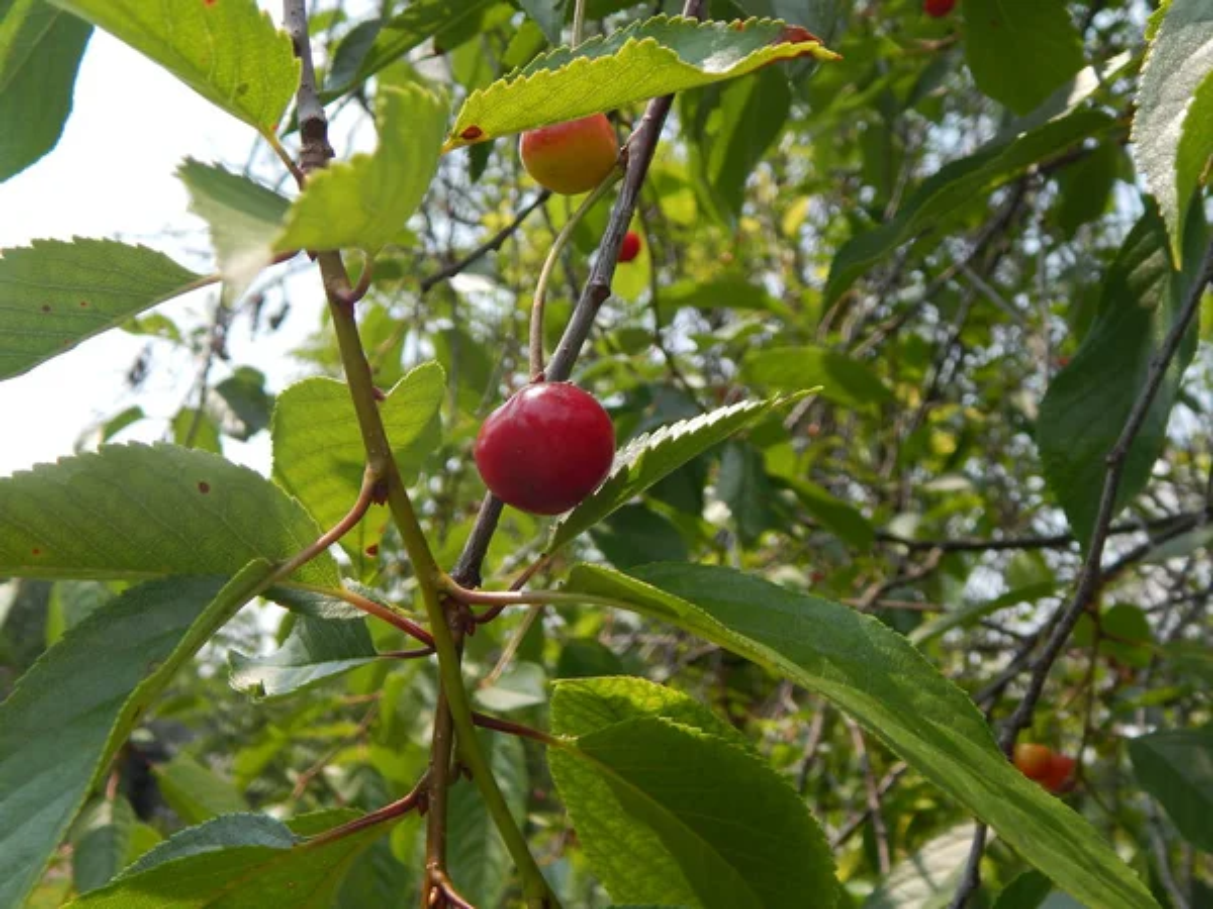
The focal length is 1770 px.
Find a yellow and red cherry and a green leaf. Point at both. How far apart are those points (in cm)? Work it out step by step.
Yellow and red cherry: pixel (571, 154), depth ≈ 29.3 cm
Green leaf: pixel (627, 73), depth ≈ 21.3 cm
Gap in the image plane ≈ 0.9 cm
Depth gap = 29.3 - 21.3 = 8.0 cm
Distance = √(gap in the image plane² + depth gap²) = √(0.9² + 8.0²) = 8.1 cm
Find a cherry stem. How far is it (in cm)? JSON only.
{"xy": [552, 267], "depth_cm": 27.2}
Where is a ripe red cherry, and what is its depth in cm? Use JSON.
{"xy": [546, 447], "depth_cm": 23.9}
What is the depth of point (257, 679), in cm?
24.3
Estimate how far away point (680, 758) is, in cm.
23.2
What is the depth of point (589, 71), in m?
0.211
